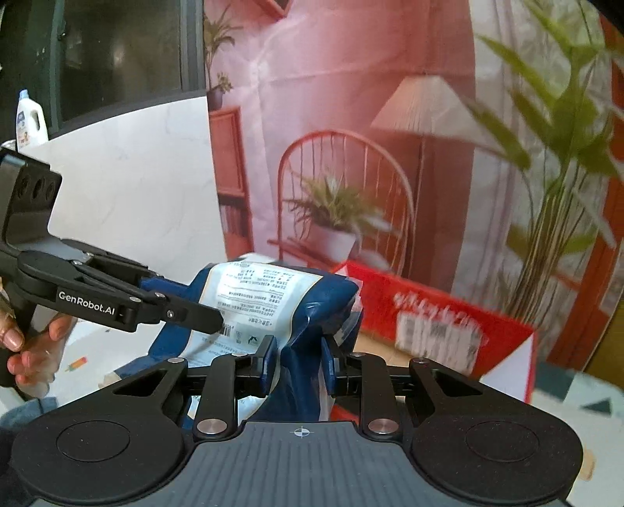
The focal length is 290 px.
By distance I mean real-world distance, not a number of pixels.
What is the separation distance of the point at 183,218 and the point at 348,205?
32.76 inches

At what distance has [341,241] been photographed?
0.77 metres

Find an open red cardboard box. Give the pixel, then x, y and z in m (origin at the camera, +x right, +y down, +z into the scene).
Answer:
(449, 312), at (0.209, 0.056, 0.363)

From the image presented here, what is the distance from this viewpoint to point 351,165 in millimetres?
650

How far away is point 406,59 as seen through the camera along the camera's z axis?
1.452ft

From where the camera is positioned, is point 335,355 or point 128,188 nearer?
point 335,355

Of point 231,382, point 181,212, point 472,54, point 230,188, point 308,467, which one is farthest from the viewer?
point 181,212

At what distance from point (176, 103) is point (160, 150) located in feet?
0.70

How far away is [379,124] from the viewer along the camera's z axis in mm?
555

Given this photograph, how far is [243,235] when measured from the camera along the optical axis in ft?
3.46

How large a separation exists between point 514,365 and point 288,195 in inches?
28.06

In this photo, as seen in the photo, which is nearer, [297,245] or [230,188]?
[297,245]

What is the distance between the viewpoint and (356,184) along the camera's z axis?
0.66m

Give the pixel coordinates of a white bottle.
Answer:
(29, 117)

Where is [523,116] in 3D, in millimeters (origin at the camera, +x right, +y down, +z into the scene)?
(403, -277, 346)

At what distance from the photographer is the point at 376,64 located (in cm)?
48.9

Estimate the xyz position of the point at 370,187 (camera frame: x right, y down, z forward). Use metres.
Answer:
(0.167, -0.195, 0.643)

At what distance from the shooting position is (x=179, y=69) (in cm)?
106.6

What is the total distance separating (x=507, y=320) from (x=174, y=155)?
1.26 m
